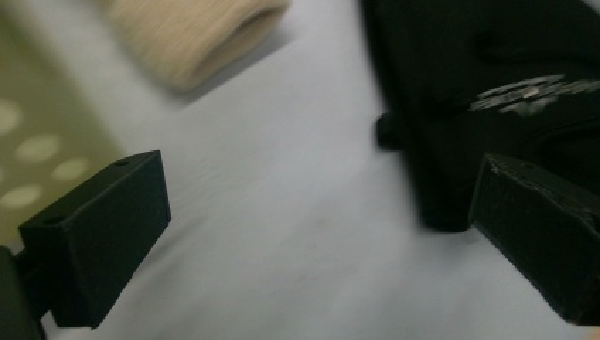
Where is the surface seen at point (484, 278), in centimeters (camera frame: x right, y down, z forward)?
(7.4, 4.3, 12.2)

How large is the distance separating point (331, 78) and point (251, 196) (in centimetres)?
7.4

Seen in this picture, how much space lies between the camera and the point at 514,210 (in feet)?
0.214

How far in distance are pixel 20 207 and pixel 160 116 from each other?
59mm

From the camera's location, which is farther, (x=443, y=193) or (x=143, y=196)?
(x=443, y=193)

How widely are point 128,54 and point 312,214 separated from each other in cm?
11.7

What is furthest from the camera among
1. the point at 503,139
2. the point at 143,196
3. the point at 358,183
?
the point at 358,183

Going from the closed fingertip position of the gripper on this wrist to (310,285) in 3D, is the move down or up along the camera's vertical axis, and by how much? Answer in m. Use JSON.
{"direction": "down", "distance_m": 0.041}

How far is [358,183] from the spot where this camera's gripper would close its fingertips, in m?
0.027

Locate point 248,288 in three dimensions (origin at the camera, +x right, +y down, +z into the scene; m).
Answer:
(-0.019, 0.043, 0.111)

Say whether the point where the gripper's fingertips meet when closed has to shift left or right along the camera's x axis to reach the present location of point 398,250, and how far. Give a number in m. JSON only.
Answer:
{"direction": "right", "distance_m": 0.029}

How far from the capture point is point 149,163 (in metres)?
0.074

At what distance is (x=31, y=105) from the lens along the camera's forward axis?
131 mm

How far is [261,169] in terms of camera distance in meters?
0.131

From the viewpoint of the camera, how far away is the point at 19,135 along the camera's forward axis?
7.7 centimetres

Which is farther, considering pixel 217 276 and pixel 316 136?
pixel 316 136

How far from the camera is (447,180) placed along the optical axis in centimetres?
11.5

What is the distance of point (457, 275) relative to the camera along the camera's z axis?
0.121m

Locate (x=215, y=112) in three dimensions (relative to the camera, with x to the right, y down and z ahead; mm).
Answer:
(-38, -26, 140)

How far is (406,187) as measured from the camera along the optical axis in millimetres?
135

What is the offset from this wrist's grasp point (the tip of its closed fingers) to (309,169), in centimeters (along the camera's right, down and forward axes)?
(-0.6, -0.2, 2.1)

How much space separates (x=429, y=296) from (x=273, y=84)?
114 mm

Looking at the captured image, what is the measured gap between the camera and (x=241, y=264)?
114 mm

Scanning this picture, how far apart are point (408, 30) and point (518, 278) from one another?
4.83 inches

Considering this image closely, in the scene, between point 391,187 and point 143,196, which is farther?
point 391,187

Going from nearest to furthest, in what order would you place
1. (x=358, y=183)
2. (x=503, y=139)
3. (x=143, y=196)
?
(x=143, y=196)
(x=503, y=139)
(x=358, y=183)

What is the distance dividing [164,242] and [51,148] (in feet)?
0.157
